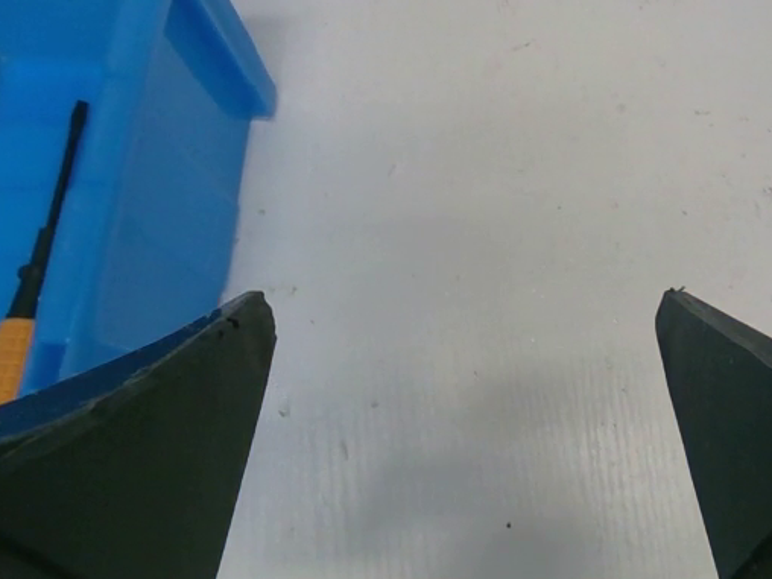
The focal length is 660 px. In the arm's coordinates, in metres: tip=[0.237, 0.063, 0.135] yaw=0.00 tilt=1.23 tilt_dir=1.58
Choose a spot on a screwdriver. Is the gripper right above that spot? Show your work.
Screwdriver: pixel (0, 377)
Spot straight below the gripper: (475, 380)
Offset right in the image ≈ -0.180 m
Offset up in the image ≈ -0.002 m
Image right, in the arm's axes = (cos(yaw), sin(yaw)) = (cos(0.00), sin(0.00)) = (1.000, 0.000)
Image up, in the arm's axes = (-sin(yaw), cos(yaw)) = (0.000, 1.000)
Move = offset right * image right + offset up * image up = -0.180 * (1.000, 0.000) + (-0.002) * (0.000, 1.000) = (-0.180, -0.002) m
Goal = tip + move = (0.237, 0.063) + (-0.180, -0.002) = (0.057, 0.061) m
Distance to move = sqrt((-0.180)^2 + (-0.002)^2) = 0.180 m
Lined up (within 0.02 m)? 0.180 >= 0.02, so no
